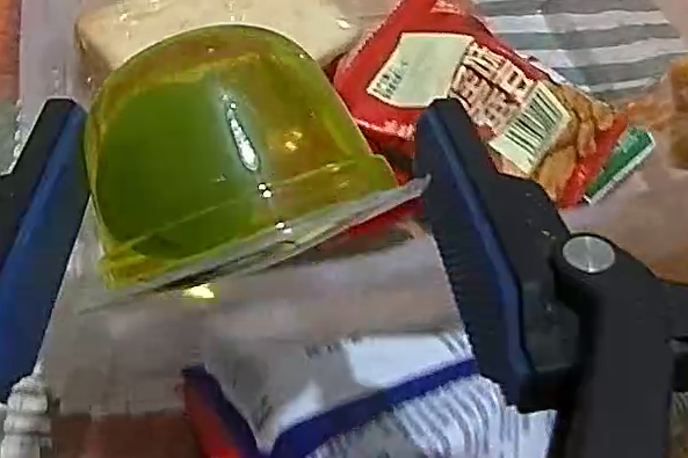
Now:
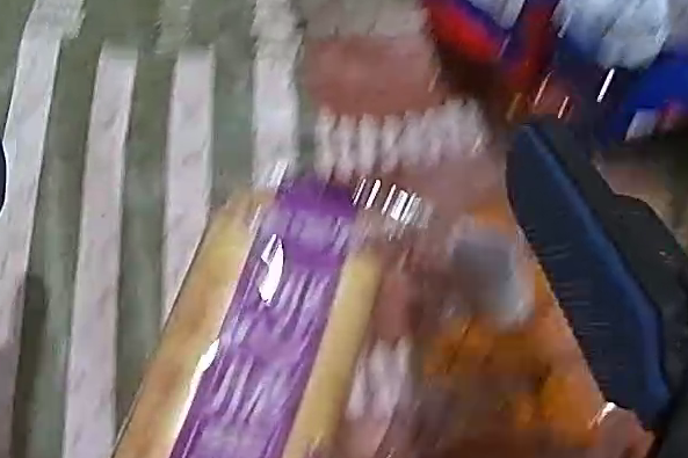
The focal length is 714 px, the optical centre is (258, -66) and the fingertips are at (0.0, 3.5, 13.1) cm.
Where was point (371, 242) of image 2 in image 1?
out of view
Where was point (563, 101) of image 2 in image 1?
out of view
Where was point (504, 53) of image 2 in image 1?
out of view
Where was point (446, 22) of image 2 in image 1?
[202, 423]
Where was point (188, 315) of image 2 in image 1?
out of view
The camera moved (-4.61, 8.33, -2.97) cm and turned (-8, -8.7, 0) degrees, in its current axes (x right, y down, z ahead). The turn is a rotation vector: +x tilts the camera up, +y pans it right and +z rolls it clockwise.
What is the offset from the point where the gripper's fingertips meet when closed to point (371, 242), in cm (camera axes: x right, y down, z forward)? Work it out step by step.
Same point in image 1: out of view, so can't triangulate
Depth by eye: about 16.9 cm
Right of the camera: about 2.9 cm
Down from the camera: about 7.9 cm
From the fingertips = (right, down, depth) - fingertips = (2.9, 7.9, 16.9) - (0.0, 3.5, 13.1) = (2.9, 4.4, 3.8) cm
Between the fingers? no
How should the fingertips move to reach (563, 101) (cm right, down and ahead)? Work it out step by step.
Same point in image 1: out of view, so can't triangulate
Depth by eye: about 16.4 cm
Right of the camera: about 7.6 cm
Down from the camera: about 4.2 cm
From the fingertips = (right, down, depth) - fingertips = (7.6, 4.2, 16.4) - (0.0, 3.5, 13.1) = (7.6, 0.7, 3.3) cm
Between the fingers? no
